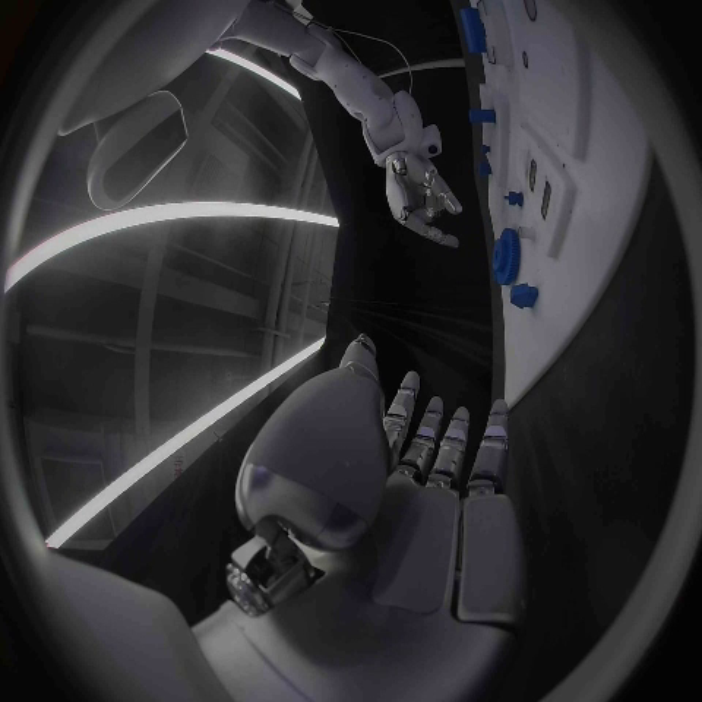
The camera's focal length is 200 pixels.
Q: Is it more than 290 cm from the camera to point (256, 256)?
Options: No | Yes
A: No
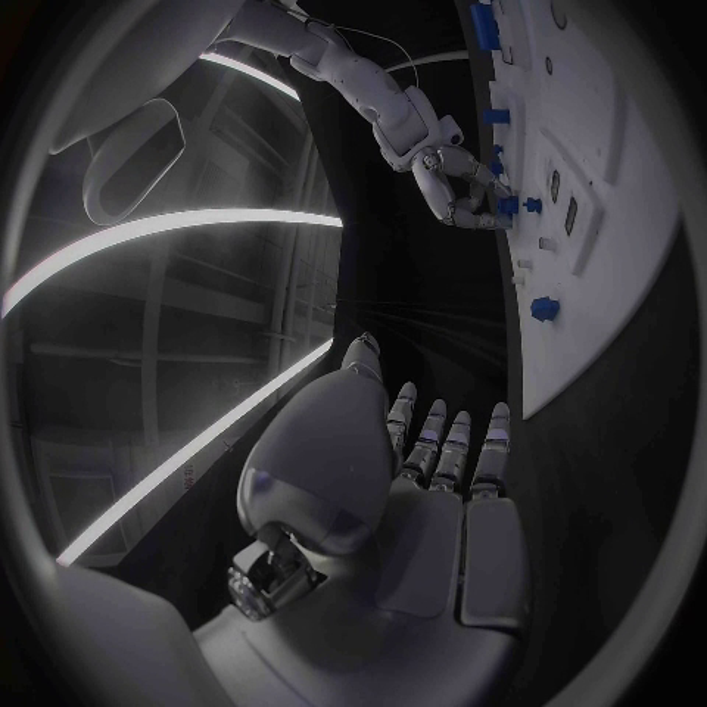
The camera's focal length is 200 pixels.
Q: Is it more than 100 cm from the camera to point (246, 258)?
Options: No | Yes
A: Yes
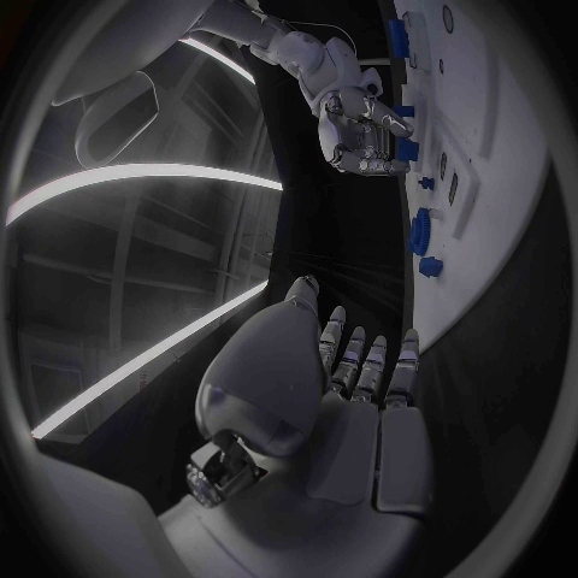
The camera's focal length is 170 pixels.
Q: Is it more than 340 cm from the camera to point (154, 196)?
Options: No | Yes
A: No
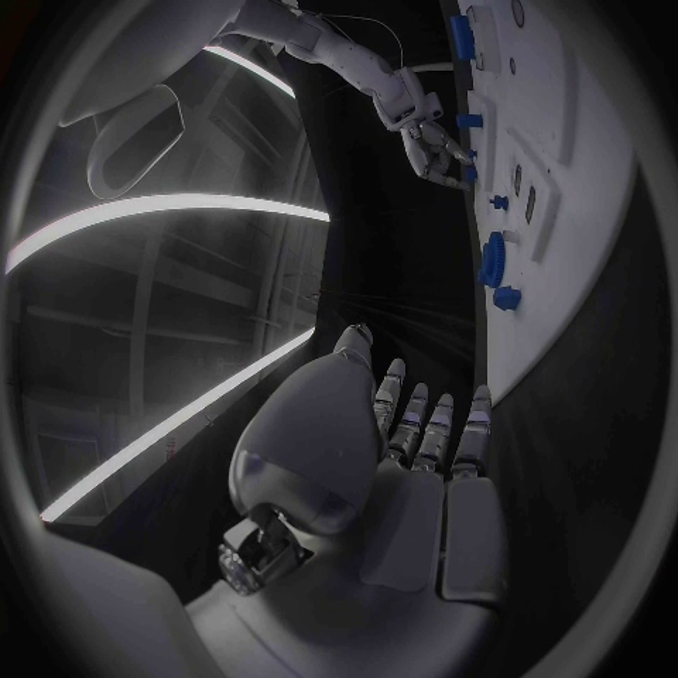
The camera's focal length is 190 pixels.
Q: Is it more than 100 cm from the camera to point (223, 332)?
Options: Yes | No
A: Yes
